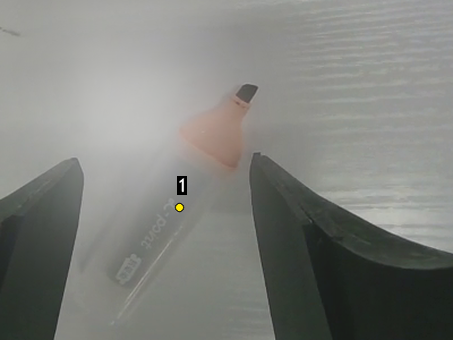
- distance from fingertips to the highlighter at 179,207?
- 0.6 inches
